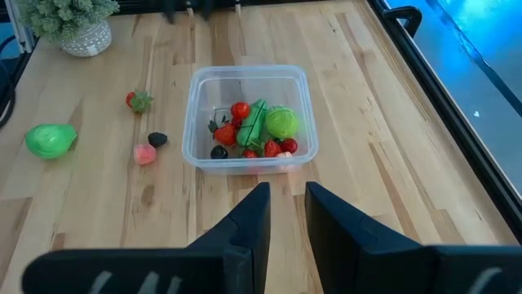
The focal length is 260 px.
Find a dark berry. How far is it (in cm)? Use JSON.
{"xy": [157, 138], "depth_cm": 39.0}
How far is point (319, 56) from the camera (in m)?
0.520
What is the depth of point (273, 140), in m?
0.386
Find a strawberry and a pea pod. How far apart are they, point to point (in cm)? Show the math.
Strawberry: at (139, 100), depth ≈ 42.1 cm
Pea pod: at (253, 123), depth ≈ 38.6 cm
Gap across the image ≈ 18.9 cm
Depth gap = 42.1 − 38.6 = 3.5 cm
Distance = √(gap across the image² + depth gap²) = √(18.9² + 3.5²) = 19.2 cm
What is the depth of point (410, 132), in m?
0.425
